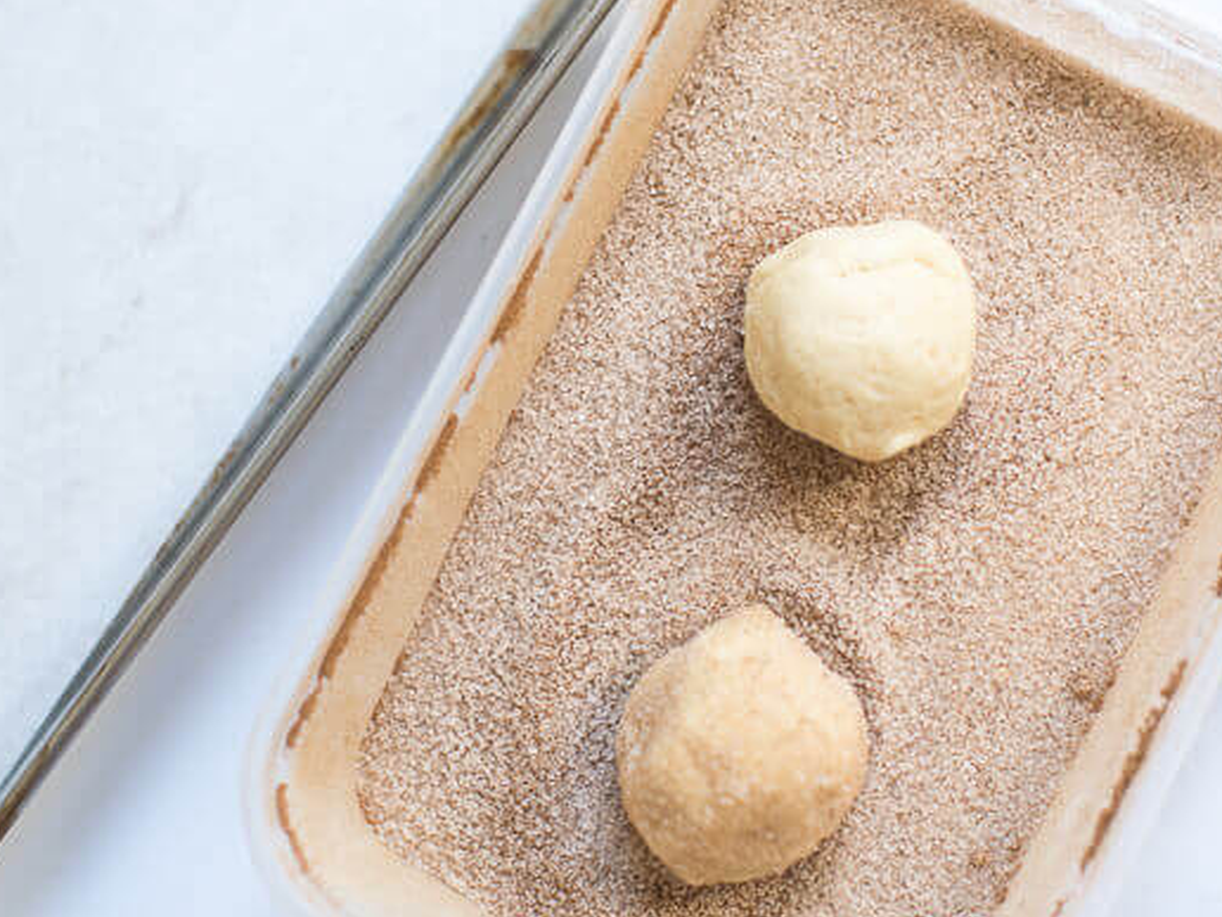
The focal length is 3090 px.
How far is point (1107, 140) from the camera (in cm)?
45.2
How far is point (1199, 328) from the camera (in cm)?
44.9
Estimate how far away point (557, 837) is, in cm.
44.7
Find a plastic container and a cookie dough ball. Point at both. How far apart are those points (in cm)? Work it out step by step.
Plastic container: at (1128, 716), depth ≈ 44.2 cm
Cookie dough ball: at (740, 752), depth ≈ 42.6 cm
Offset in the image plane ≈ 5.6 cm
Depth offset = 44.2 - 42.6 = 1.6 cm
Straight-line distance = √(offset in the image plane² + depth offset²) = √(5.6² + 1.6²) = 5.8 cm
